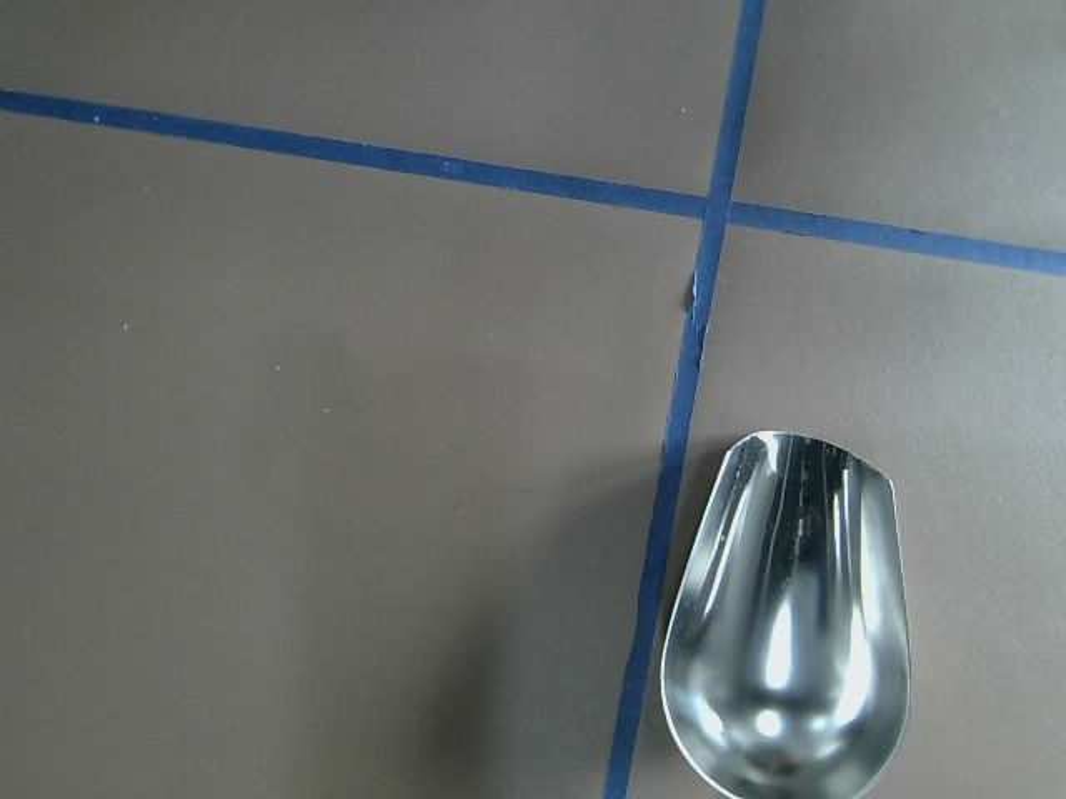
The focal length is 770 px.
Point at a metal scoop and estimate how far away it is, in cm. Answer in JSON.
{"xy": [787, 656], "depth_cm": 32.3}
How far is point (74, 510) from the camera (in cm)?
36.0
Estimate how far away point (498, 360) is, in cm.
35.2
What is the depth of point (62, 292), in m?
0.36
